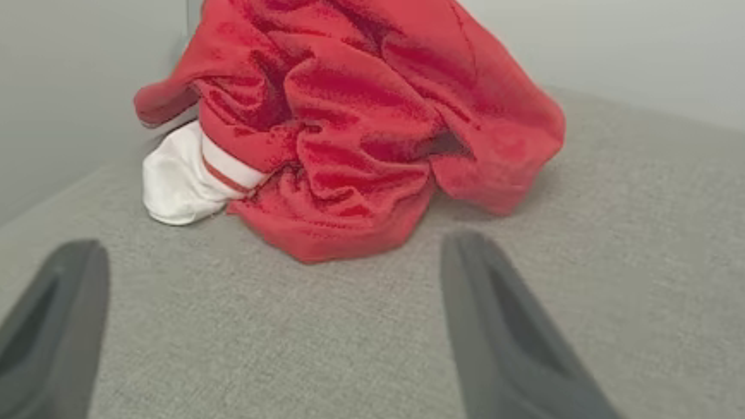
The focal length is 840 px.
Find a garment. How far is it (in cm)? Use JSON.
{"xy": [368, 100], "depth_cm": 37.7}
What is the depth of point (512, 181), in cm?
37.3
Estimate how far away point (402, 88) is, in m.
0.373
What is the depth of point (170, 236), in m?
0.381
